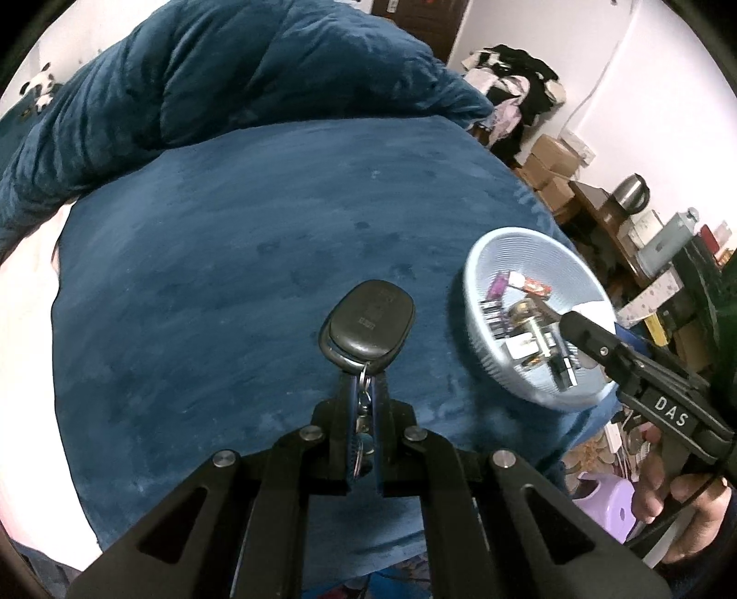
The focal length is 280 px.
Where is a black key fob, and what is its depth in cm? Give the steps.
Position in the image: (367, 329)
Opposite edges: (338, 303), (399, 350)
Size in the image = sqrt((399 - 338)^2 + (350 - 303)^2) = 77 px
Physical size: about 3.2 cm
Distance = focal length * physical size / size in the image = 280 * 3.2 / 77 = 11.6 cm
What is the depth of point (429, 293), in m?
0.361
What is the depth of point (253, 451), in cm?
24.0
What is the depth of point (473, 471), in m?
0.065
